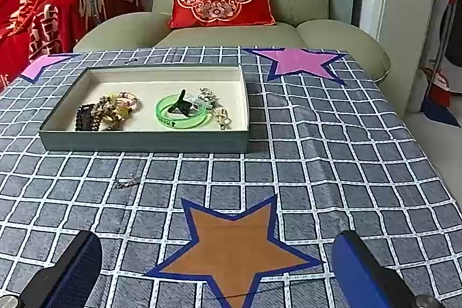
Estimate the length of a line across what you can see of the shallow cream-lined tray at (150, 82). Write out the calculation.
Real size ~ 30.6 cm
Edges: (54, 106), (247, 109)
Size in the image = sqrt((247 - 54)**2 + (109 - 106)**2) = 193 px
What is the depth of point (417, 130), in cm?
146.8
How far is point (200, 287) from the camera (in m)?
0.280
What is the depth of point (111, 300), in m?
0.264
